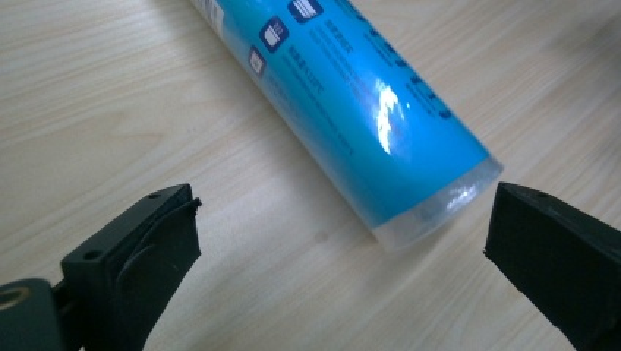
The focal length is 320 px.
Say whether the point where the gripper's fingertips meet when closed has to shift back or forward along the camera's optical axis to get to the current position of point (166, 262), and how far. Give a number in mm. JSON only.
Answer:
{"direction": "back", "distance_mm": 37}

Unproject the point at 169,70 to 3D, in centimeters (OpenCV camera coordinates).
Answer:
(-7.6, -5.7, 17.1)

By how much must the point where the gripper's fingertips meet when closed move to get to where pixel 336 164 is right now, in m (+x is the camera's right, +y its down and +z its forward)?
(0.001, -0.012, 0.016)

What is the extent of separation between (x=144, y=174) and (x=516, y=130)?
21.8cm

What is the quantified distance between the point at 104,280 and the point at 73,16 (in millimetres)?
180

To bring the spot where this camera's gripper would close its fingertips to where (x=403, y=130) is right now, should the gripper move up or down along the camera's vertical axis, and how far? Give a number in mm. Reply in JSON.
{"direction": "up", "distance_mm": 24}

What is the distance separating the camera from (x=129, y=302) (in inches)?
2.49

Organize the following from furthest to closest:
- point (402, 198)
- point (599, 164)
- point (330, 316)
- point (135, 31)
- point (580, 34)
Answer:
point (580, 34) → point (599, 164) → point (135, 31) → point (330, 316) → point (402, 198)

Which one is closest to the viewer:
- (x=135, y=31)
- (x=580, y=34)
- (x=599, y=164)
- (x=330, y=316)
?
(x=330, y=316)

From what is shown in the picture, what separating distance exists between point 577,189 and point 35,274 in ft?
0.933

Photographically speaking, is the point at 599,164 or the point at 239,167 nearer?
the point at 239,167

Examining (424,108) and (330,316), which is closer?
(424,108)

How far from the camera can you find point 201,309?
13.3 centimetres

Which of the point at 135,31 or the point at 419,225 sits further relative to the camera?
the point at 135,31

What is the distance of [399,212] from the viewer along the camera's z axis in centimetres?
12.0

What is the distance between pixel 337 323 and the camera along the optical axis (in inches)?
5.55

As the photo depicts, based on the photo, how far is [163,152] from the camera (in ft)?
0.504

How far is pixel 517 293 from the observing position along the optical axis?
16.1cm

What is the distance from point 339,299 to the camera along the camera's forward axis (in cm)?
14.5

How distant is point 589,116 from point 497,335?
172mm

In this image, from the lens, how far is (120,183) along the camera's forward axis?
0.144m

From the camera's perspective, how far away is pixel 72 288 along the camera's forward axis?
0.189ft

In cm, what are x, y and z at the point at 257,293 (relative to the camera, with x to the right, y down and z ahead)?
(-2.4, 5.2, 13.9)

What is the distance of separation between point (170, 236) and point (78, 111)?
11.6 centimetres

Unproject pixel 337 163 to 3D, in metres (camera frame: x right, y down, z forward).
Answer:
(0.011, -0.005, 0.129)

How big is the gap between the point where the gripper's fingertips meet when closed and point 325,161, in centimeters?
2.5

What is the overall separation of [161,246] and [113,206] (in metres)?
0.084
